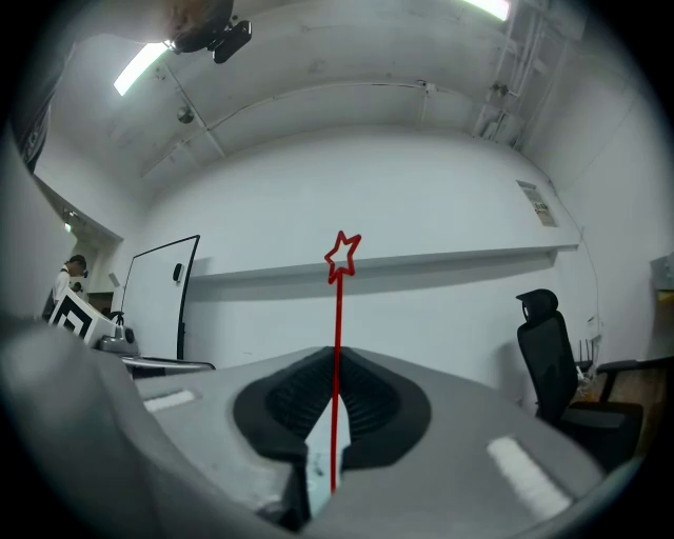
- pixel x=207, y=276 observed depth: 92.9 centimetres
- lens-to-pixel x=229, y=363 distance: 84.1 centimetres
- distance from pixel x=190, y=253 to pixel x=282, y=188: 79.8 centimetres
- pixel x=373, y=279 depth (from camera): 95.2 centimetres
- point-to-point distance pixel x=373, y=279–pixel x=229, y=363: 110.9 centimetres
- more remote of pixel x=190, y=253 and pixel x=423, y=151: pixel x=423, y=151
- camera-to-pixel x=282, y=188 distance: 110.4 centimetres
